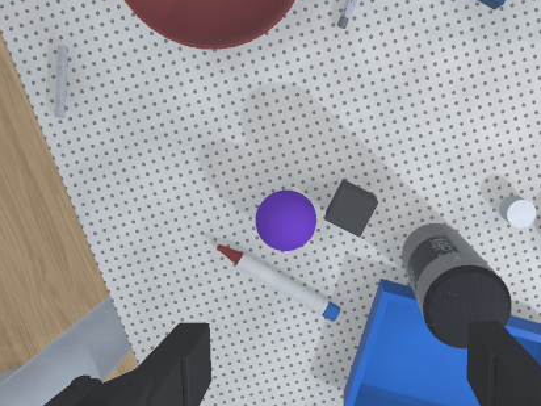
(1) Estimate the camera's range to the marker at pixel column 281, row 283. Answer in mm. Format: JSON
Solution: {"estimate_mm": 428}
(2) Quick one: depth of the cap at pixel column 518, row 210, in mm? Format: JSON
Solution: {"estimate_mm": 366}
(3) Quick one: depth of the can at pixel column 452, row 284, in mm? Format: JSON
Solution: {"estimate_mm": 291}
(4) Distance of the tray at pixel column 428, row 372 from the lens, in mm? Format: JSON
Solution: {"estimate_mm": 436}
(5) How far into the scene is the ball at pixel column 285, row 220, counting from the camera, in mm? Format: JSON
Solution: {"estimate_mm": 371}
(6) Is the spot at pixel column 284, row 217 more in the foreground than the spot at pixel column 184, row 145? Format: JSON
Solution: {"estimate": true}
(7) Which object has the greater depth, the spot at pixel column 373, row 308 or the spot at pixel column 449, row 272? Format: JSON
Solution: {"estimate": "spot at pixel column 373, row 308"}
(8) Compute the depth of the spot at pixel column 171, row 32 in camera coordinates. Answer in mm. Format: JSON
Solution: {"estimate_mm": 371}
